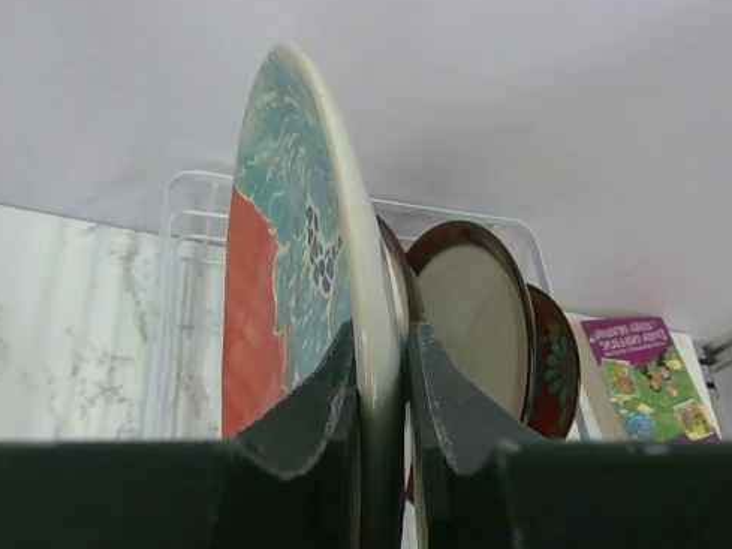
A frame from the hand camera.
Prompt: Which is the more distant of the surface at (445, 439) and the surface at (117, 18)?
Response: The surface at (117, 18)

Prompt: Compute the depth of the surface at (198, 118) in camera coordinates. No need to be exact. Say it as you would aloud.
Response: Forty-one centimetres

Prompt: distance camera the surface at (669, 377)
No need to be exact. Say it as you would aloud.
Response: Sixty centimetres

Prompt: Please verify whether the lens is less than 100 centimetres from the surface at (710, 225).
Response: Yes

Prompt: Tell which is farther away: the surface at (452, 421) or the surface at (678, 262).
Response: The surface at (678, 262)

